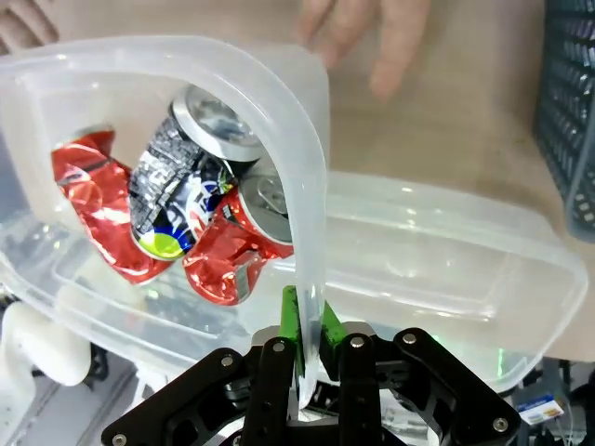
Prompt: Of the surface at (517,57) and the surface at (402,184), which one is farther from the camera? Answer in a sentence.
Response: Out of the surface at (402,184) and the surface at (517,57), the one further from the camera is the surface at (402,184).

Prompt: Estimate depth: the surface at (442,267). In inches, please. Answer in a sentence.
Response: The photo places the surface at (442,267) at a depth of 13.6 inches.

Prompt: Does the surface at (90,151) lie farther from the camera than the surface at (336,157)?
Response: No

Prompt: i need the depth for the surface at (366,188)
In inches, please. Answer in a sentence.
Response: Looking through the camera, the surface at (366,188) is about 12.3 inches away.

Prompt: The surface at (517,82) is how far from the camera (inches)? Answer in a sentence.
Response: The camera is separated from the surface at (517,82) by 8.4 inches.

Prompt: How far off is the surface at (90,151) from the surface at (402,184) (inches)? Answer in a sentence.
Response: The straight-line distance between the surface at (402,184) and the surface at (90,151) is 10.3 inches.

